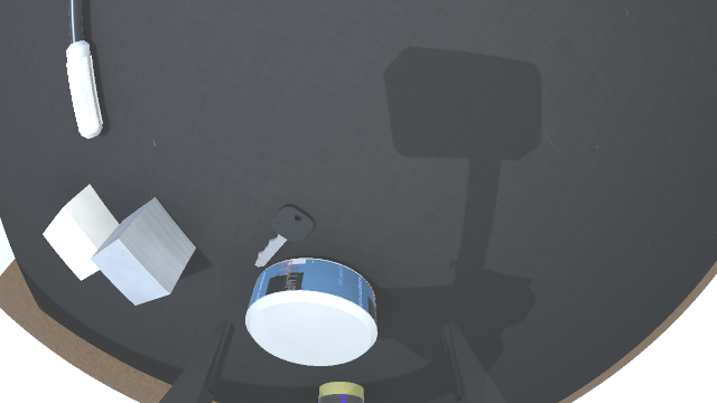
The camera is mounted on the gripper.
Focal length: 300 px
Lining up the fingers on the key means moving them 3 centimetres to the left and 1 centimetre up.
For alignment with the block at (145, 254), the direction of travel is left.
Lining up the fingers on the screwdriver means moving them 14 centimetres to the left and 11 centimetres up.
In the gripper's forward direction, the gap from the tips to the can measures 3 centimetres.
In the photo, the can is found to the left of the gripper.
